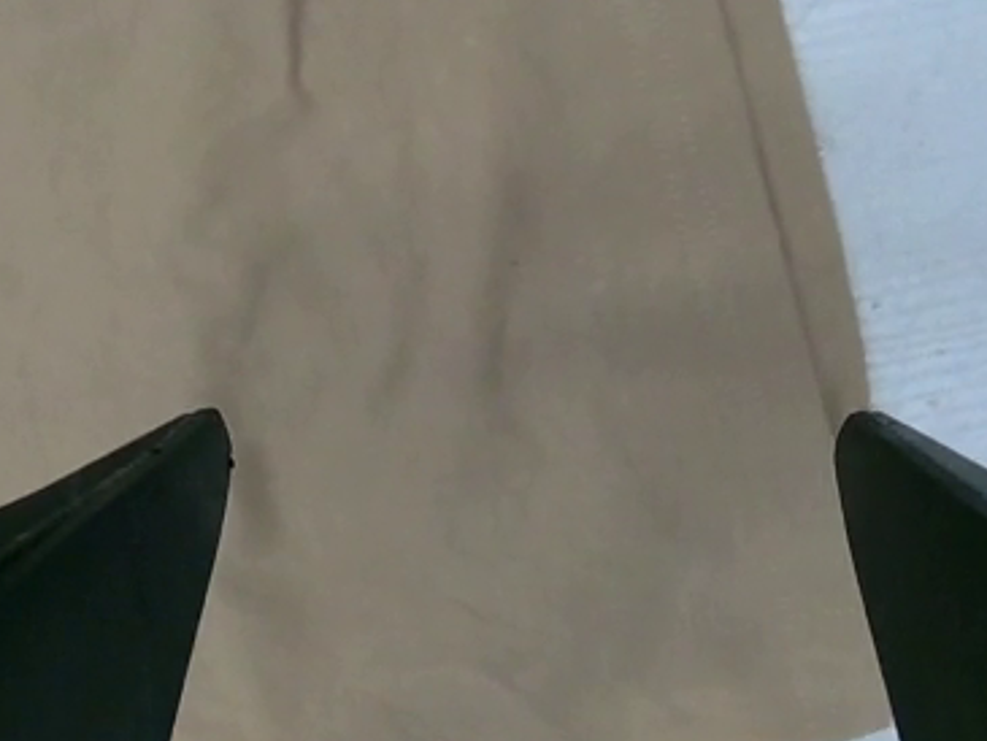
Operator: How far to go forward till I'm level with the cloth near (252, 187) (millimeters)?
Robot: Around 105 mm to go.
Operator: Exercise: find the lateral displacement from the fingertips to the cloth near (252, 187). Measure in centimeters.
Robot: 6.8 cm left, roughly.
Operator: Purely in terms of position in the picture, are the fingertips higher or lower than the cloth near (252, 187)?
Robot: In the picture, the fingertips appear lower than the cloth near (252, 187).
